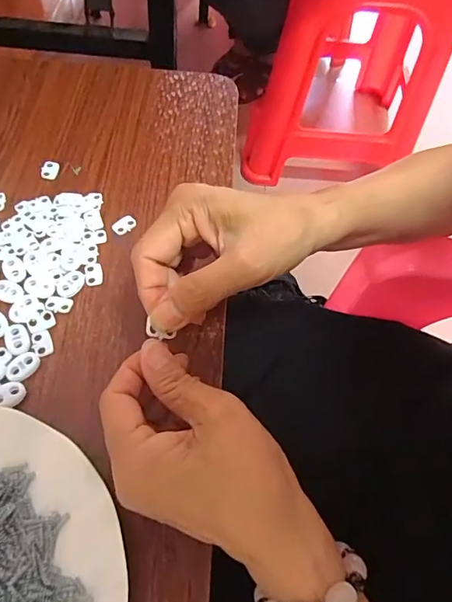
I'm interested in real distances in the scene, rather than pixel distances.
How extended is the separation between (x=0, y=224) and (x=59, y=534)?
23.2 centimetres

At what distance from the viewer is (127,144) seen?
406 mm

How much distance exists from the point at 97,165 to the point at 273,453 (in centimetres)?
29.1

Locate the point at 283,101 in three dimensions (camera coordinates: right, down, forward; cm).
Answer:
(11.7, -42.1, 94.8)

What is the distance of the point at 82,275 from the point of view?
331 millimetres

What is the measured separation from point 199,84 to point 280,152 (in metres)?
0.59

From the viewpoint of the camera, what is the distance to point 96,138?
1.334ft

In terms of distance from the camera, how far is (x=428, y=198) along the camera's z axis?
35.6 centimetres

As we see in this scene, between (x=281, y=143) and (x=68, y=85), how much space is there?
65.4 cm

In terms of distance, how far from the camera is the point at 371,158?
1014mm

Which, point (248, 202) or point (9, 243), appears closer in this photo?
point (248, 202)

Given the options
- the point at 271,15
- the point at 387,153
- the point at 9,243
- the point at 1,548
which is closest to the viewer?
the point at 1,548

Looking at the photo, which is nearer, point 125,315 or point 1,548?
point 1,548

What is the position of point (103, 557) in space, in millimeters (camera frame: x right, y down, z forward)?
(-63, 131, 235)

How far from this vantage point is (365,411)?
1.330 feet

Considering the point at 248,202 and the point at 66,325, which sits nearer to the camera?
the point at 248,202

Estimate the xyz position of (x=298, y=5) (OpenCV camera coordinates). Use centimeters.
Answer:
(12.7, -53.2, 80.3)

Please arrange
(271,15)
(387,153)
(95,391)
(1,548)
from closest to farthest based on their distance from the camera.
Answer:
(1,548)
(95,391)
(271,15)
(387,153)

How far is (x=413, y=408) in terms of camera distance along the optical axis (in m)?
0.39

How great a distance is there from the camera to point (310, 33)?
2.725 ft

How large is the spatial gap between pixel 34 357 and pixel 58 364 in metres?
0.02

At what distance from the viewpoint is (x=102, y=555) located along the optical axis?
236 mm

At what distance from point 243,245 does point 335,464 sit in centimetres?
22.8
